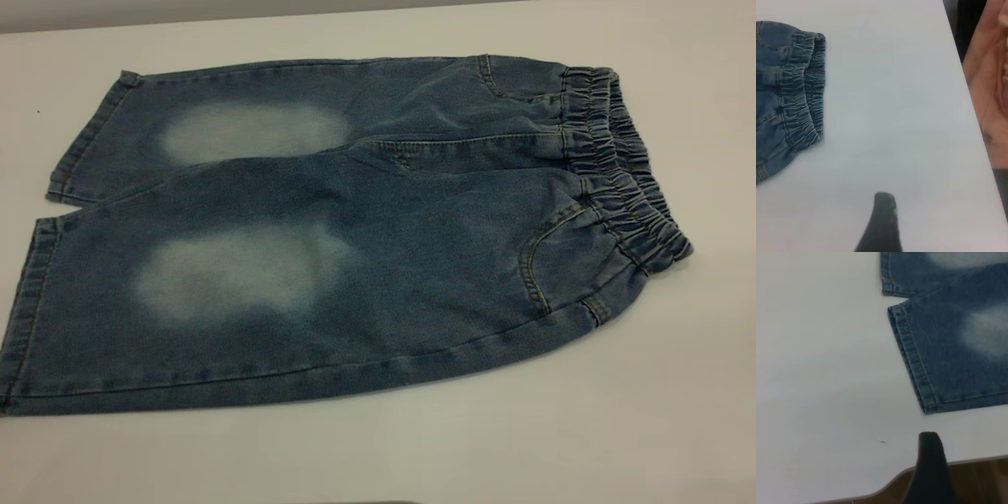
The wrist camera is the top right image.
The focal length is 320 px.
- will need to grip the waistband at x=800, y=89, how wide is it
(Unit: meters) Format: JSON
- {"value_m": 0.068}
